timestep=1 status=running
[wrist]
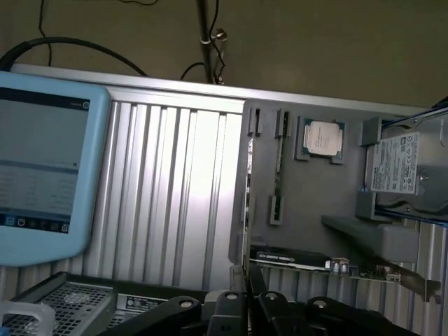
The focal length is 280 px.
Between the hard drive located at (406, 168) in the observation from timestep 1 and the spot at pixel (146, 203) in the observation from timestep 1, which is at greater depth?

I think the spot at pixel (146, 203) in the observation from timestep 1.

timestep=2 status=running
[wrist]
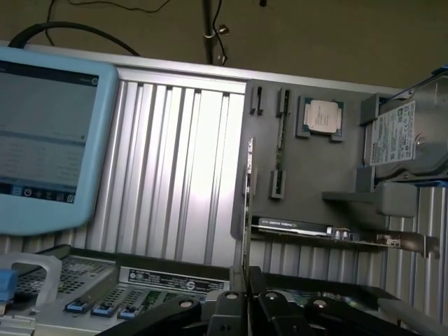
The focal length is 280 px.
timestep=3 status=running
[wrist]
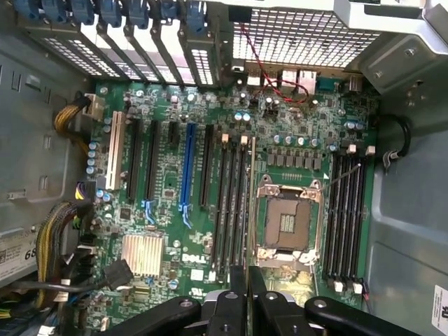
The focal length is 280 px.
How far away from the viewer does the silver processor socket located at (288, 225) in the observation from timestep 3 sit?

30.7cm or so.

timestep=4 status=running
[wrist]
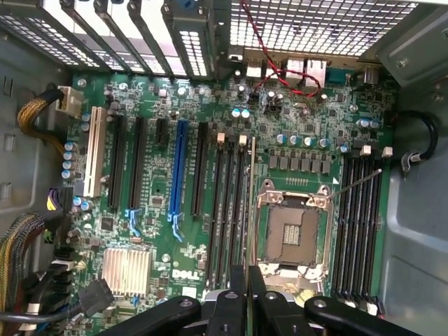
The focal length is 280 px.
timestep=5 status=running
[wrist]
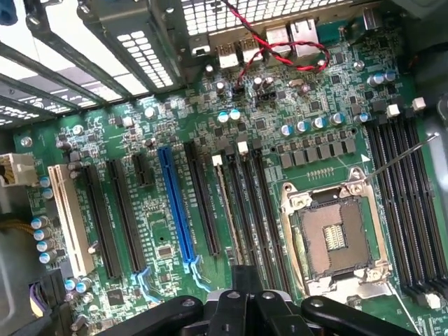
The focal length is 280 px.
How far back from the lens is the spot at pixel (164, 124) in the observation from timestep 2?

Depth: 37.9cm.

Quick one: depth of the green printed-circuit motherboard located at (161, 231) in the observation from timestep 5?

Maybe 22.1cm.

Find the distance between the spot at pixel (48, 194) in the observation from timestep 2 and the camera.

It's about 33.1cm away.

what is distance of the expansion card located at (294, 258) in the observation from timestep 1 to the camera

Roughly 28.5cm.

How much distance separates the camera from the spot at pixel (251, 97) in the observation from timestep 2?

Estimated at 37.3cm.

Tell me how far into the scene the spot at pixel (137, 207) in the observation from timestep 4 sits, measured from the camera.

Depth: 26.9cm.

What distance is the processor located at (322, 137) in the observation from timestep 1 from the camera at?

That's 35.0cm.

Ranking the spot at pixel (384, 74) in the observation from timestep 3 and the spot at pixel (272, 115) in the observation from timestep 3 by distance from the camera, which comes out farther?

My answer is the spot at pixel (272, 115) in the observation from timestep 3.

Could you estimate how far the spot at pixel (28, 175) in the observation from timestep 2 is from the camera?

Approximately 33.3cm.

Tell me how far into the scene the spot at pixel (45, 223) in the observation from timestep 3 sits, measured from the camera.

Its depth is about 22.9cm.

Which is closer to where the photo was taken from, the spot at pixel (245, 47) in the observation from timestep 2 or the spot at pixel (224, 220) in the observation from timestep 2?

The spot at pixel (224, 220) in the observation from timestep 2.

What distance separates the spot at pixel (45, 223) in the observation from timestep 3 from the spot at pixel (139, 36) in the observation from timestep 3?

Looks like 17.1cm.

